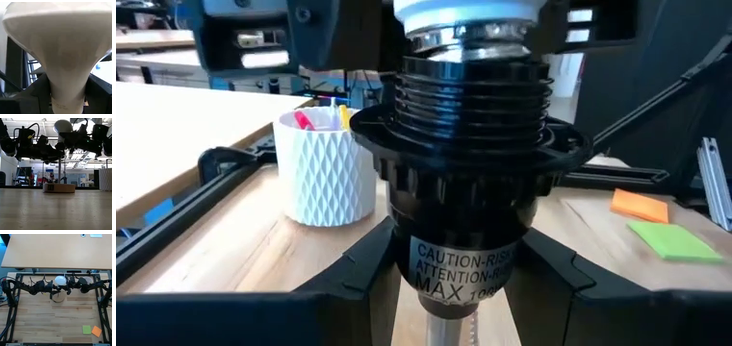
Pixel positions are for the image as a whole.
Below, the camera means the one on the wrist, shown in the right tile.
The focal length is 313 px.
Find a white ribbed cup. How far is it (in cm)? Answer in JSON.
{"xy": [325, 173], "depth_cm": 34.4}
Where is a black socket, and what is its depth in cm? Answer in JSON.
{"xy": [467, 183], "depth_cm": 6.2}
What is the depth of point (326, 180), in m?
0.347
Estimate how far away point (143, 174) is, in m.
0.492
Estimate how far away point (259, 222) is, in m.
0.378
